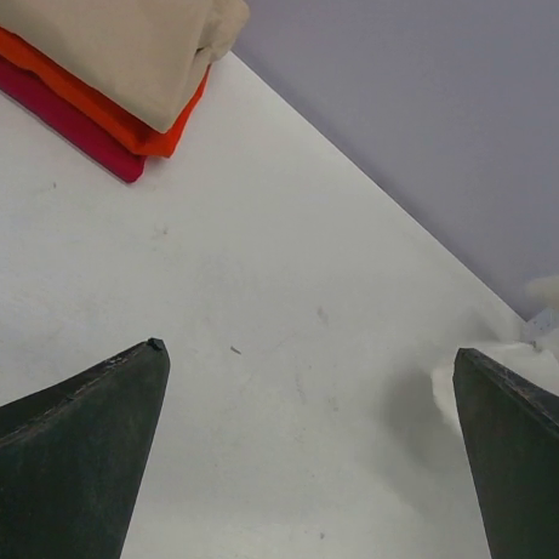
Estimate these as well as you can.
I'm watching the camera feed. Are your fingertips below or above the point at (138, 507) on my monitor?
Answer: above
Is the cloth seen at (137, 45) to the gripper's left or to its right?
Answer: left
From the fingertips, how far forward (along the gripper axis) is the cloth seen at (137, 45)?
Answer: 339 mm
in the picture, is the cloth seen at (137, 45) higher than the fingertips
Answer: yes
